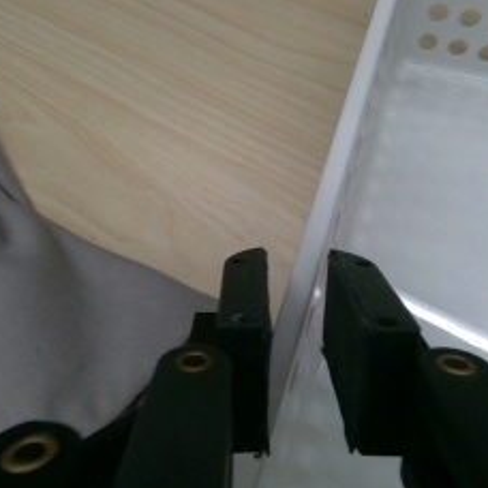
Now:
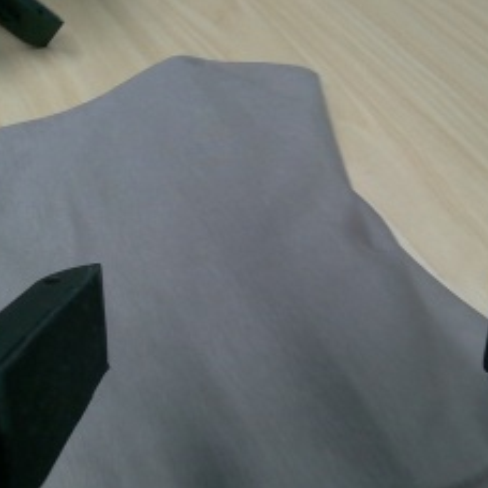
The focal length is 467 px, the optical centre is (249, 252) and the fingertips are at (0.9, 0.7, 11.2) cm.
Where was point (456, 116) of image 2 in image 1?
[119, 79]
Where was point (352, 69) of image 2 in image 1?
[10, 67]
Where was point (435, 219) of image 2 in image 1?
[109, 187]
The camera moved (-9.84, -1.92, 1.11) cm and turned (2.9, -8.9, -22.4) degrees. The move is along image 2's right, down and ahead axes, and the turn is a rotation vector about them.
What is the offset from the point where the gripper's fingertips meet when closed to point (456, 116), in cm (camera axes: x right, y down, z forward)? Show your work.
Match in image 1: (119, 79)
Lens distortion: small
Corrected for the turn = (119, 79) rotated by (-2.9, 8.9, 22.4) degrees = (262, 87)
Disparity in x = 262 - 456 = -194 px
Pixels from centre = 262 - 249 = 13 px
Depth = (focal length * move right - pixels from centre * move ahead) / disparity = (467 * (-9.84) - 13 * 1.11) / (-194) = (-4595.28 - 14.43) / (-194) = -4609.71 / (-194) = 23.8 cm
Right of the camera = (x - centre x) * depth / focal length = (456 - 249) * 23.8 / 467 = 10.5 cm
Down from the camera = (y - centre y) * depth / focal length = (116 - 252) * 23.8 / 467 = -6.9 cm
Offset = (right, down, depth) - fingertips = (10.5, -6.9, 23.8) - (0.9, 0.7, 11.2) = (9.6, -7.6, 12.6) cm
Between the fingers? no
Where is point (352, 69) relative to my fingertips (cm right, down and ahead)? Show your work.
Match in image 1: (10, 67)
Lens distortion: small
Corrected for the turn = (10, 67) rotated by (-2.9, 8.9, 22.4) degrees = (173, 44)
Disparity in x = 173 - 352 = -179 px
Pixels from centre = 173 - 249 = -76 px
Depth = (focal length * move right - pixels from centre * move ahead) / disparity = (467 * (-9.84) - (-76) * 1.11) / (-179) = (-4595.28 - (-84.36)) / (-179) = -4510.92 / (-179) = 25.2 cm
Right of the camera = (x - centre x) * depth / focal length = (352 - 249) * 25.2 / 467 = 5.6 cm
Down from the camera = (y - centre y) * depth / focal length = (69 - 252) * 25.2 / 467 = -9.9 cm
Offset = (right, down, depth) - fingertips = (5.6, -9.9, 25.2) - (0.9, 0.7, 11.2) = (4.7, -10.6, 14.0) cm
Between the fingers? no
